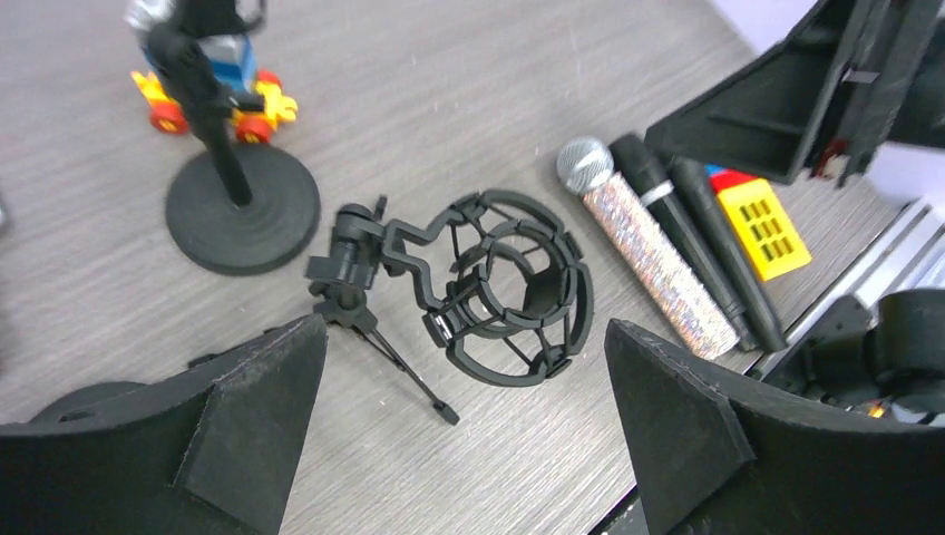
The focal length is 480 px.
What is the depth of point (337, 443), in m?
0.347
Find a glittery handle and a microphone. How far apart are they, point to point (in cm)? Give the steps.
Glittery handle: at (624, 220), depth: about 43.4 cm
Microphone: at (641, 169), depth: about 45.4 cm
Offset in the image plane: about 5.4 cm
Depth offset = 45.4 - 43.4 = 2.0 cm
Straight-line distance = sqrt(offset in the image plane^2 + depth offset^2) = sqrt(5.4^2 + 2.0^2) = 5.8 cm
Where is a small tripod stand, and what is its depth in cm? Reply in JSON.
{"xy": [352, 262], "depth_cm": 19.9}
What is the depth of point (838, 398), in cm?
43.3
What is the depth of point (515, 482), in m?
0.369
